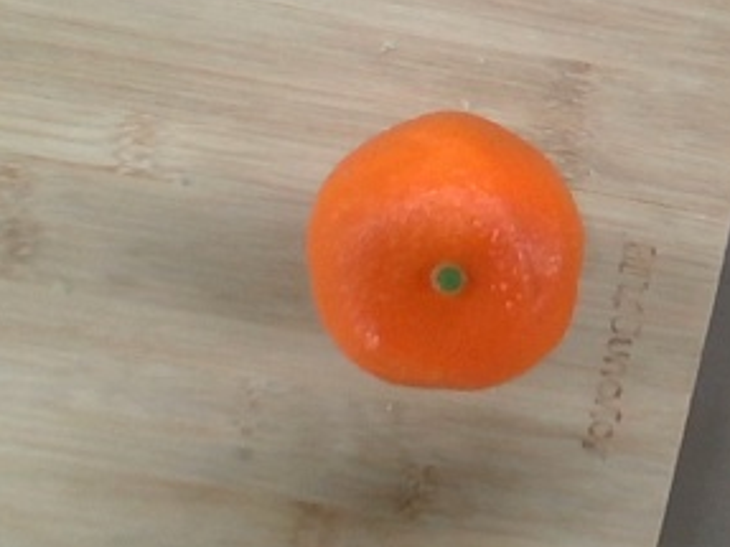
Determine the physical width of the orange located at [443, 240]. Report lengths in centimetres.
I'd say 6.9 centimetres.
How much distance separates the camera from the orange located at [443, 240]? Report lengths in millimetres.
It's 236 millimetres away.
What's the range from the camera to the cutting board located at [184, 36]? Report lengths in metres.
Roughly 0.285 metres from the viewpoint.
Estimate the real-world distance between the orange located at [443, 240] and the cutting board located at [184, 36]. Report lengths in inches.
Best guess: 4.3 inches.
